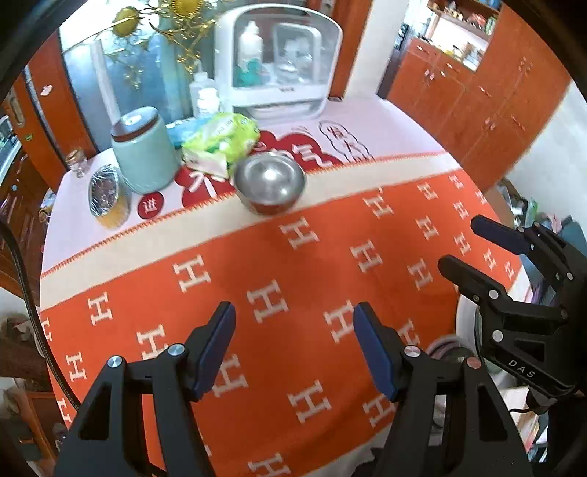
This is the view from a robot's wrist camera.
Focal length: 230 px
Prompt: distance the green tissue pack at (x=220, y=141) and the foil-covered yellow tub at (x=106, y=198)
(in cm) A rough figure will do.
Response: Straight-line distance, the green tissue pack at (x=220, y=141) to the foil-covered yellow tub at (x=106, y=198): 22 cm.

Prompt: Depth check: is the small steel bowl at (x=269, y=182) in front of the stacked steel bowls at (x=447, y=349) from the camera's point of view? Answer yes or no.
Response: No

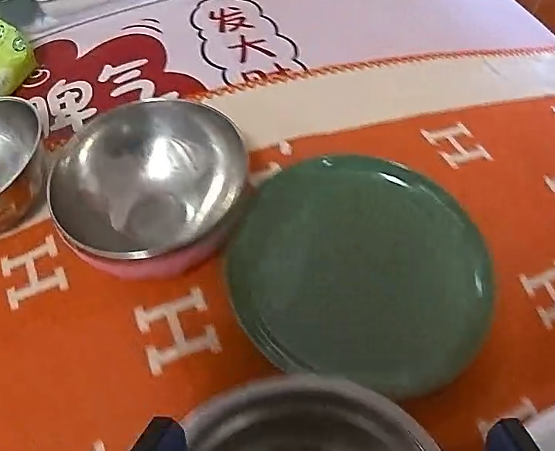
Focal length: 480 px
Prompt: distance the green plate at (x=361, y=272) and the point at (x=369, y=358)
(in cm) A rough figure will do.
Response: Straight-line distance, the green plate at (x=361, y=272) to the point at (x=369, y=358): 6 cm.

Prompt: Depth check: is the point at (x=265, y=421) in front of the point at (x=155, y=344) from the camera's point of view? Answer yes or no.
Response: Yes

